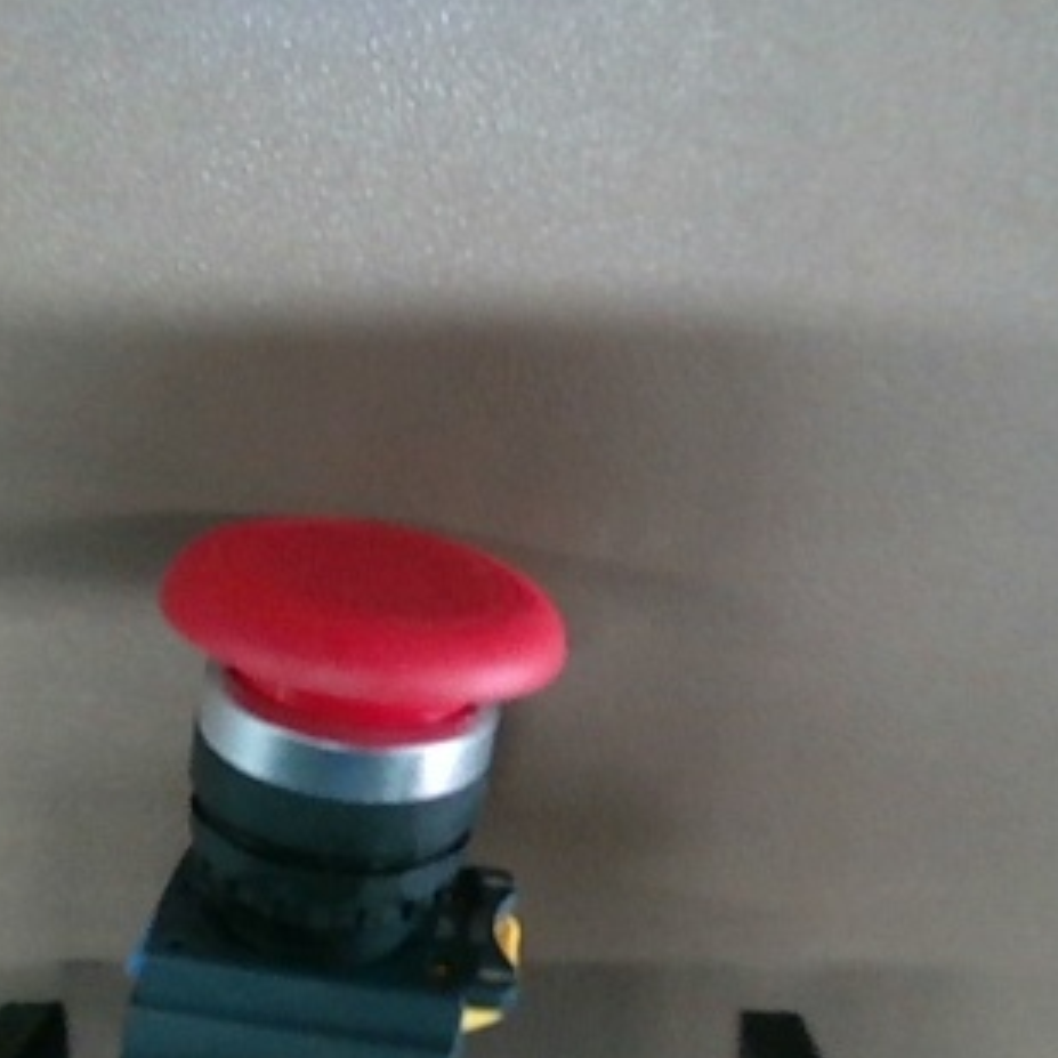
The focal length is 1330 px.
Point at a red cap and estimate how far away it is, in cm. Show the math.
Pixel: (361, 631)
Endpoints: (176, 630), (563, 630)
Apparent size = 563 - 176 = 387 px
Physical size ≈ 3.6 cm
Depth = focal length * physical size / apparent size = 1330 * 3.6 / 387 = 12.4 cm
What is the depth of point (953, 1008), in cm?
16.1
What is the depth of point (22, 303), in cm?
13.9
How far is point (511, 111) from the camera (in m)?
0.134
